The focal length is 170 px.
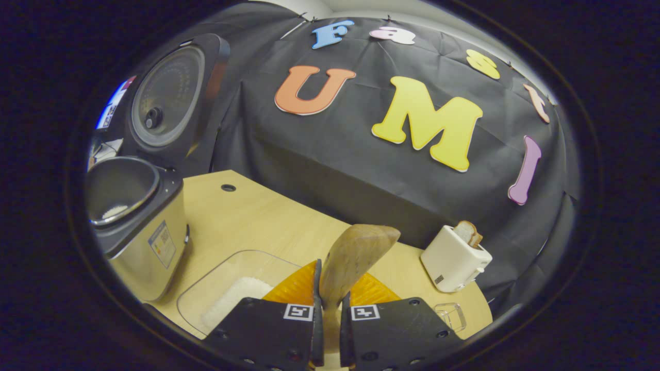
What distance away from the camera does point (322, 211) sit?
0.643 meters

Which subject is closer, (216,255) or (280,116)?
(216,255)

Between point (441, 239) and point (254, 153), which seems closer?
point (441, 239)

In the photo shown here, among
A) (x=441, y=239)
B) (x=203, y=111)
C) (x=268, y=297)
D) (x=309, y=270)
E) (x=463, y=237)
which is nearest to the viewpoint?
(x=268, y=297)

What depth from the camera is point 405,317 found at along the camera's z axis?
0.053 m

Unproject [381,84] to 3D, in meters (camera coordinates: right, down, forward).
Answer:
(0.204, -0.495, 0.470)

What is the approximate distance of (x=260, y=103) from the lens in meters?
0.634

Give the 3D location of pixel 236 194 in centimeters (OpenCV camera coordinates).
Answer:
(-32.2, -2.9, 54.0)

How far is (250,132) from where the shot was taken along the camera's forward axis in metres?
0.685

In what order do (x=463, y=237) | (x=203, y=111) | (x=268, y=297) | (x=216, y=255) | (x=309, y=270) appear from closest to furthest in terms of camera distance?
(x=268, y=297) < (x=309, y=270) < (x=216, y=255) < (x=463, y=237) < (x=203, y=111)

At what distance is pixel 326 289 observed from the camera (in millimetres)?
85

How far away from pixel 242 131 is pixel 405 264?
37.11 inches

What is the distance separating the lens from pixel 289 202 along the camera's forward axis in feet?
1.996

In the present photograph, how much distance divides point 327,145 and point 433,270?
0.580m

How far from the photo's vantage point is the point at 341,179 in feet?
1.899

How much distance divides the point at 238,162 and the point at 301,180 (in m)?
0.386

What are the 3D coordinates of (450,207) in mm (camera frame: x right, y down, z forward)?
(411, 26, 459)

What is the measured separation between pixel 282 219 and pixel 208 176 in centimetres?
46.3

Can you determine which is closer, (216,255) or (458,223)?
(216,255)

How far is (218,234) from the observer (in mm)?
310

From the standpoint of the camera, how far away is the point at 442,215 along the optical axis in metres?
0.476

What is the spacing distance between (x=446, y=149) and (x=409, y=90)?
0.274m

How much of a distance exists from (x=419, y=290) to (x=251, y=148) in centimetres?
87.5
